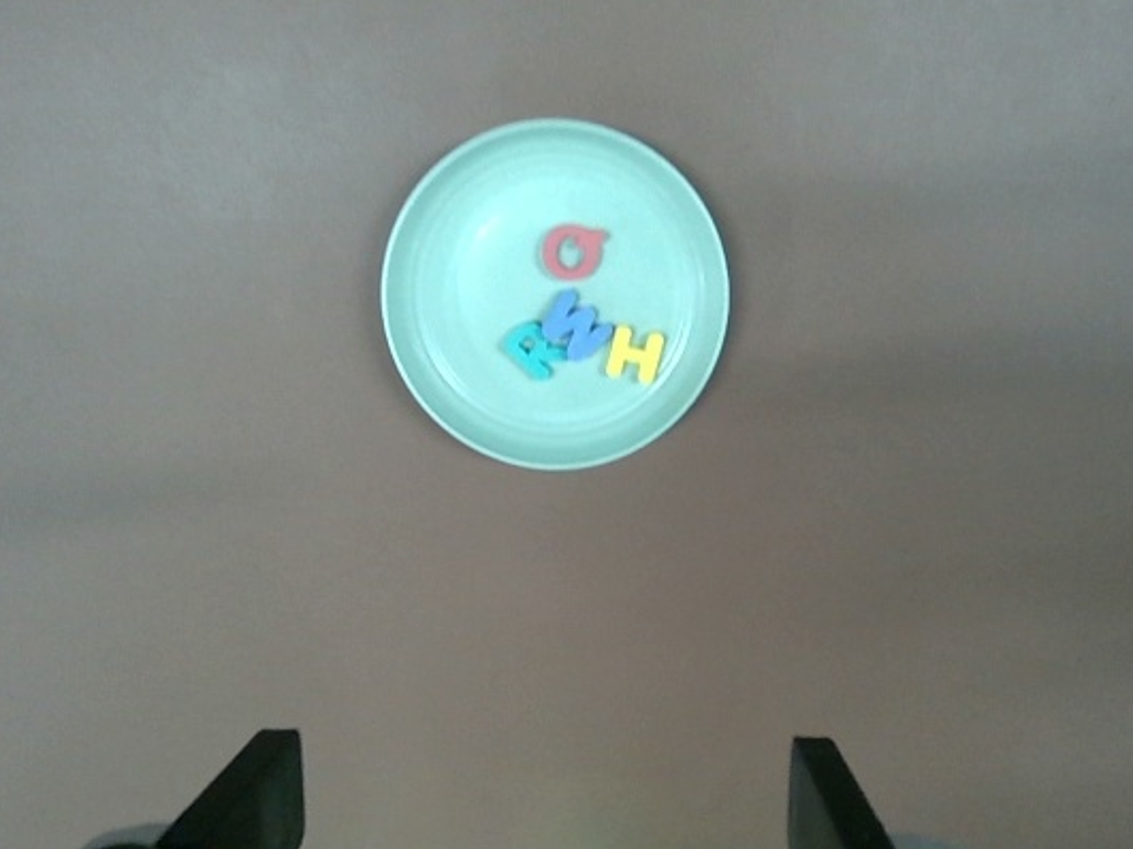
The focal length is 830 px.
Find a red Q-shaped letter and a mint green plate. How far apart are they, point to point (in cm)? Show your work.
Red Q-shaped letter: at (581, 237), depth ≈ 48.4 cm
Mint green plate: at (472, 276), depth ≈ 49.0 cm
Gap in the image plane ≈ 6.8 cm
Depth gap = 49.0 − 48.4 = 0.6 cm
Distance = √(gap in the image plane² + depth gap²) = √(6.8² + 0.6²) = 6.8 cm
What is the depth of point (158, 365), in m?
0.501
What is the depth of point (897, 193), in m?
0.490
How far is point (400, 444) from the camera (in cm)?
52.6
